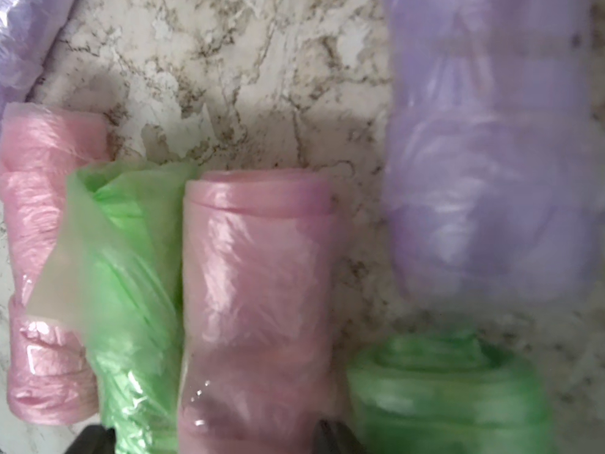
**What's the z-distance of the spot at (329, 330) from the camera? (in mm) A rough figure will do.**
About 112 mm

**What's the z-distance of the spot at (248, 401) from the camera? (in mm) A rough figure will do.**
About 102 mm

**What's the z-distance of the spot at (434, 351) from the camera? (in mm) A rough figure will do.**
About 102 mm

